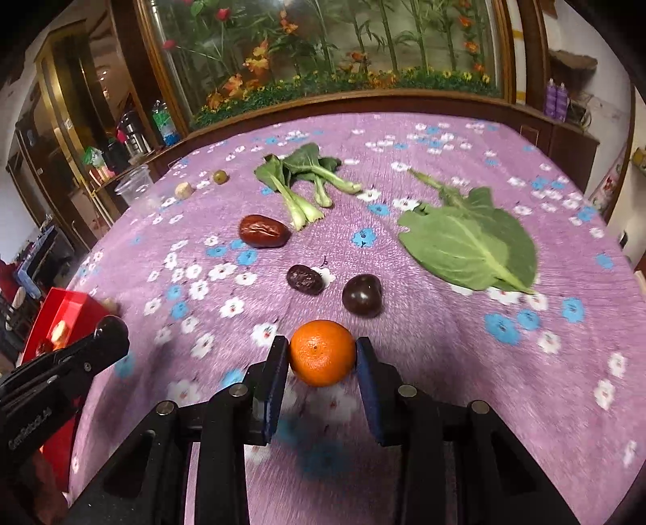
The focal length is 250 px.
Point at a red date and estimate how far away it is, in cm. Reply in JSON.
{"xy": [263, 230], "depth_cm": 20.9}
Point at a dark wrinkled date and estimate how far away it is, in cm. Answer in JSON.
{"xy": [305, 279], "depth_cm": 16.9}
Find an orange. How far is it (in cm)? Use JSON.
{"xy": [322, 351], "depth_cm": 10.6}
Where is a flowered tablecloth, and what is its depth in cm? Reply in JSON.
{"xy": [485, 364], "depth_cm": 11.6}
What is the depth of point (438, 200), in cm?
22.7
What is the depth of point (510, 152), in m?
0.283
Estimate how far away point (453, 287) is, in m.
0.157
